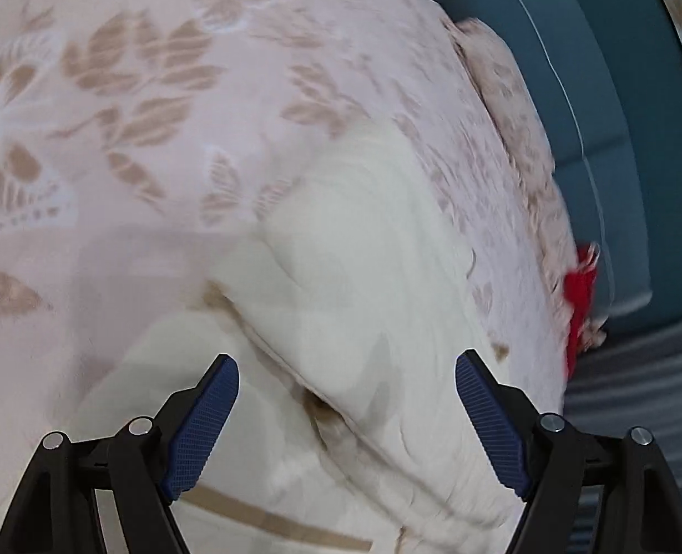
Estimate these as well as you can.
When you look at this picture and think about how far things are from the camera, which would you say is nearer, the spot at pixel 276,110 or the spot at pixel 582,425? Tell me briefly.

Looks like the spot at pixel 276,110.

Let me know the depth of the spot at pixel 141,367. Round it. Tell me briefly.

Its depth is about 12 centimeters.

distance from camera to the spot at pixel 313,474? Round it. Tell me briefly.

Its depth is about 16 centimeters.

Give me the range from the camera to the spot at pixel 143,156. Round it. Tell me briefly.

14 centimeters or so.

